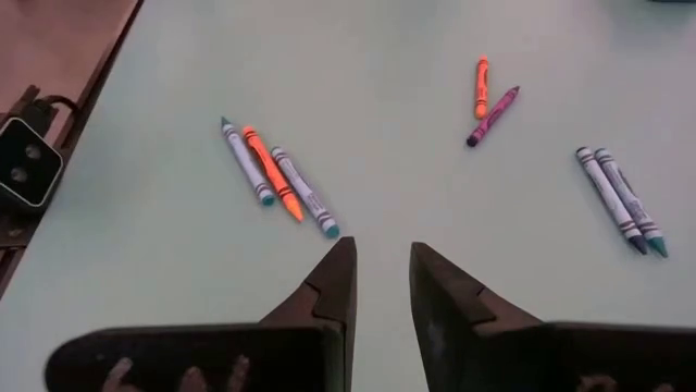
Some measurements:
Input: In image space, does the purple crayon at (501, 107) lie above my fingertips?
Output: Yep.
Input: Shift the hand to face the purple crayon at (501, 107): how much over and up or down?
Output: Right by 11.4 cm and up by 2.3 cm.
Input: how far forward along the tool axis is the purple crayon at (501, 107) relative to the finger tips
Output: Around 20.7 cm.
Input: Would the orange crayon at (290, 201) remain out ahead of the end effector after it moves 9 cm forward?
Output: Yep.
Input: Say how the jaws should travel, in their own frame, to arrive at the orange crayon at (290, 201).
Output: Left by 5.2 cm, down by 2.9 cm and forward by 12.2 cm.
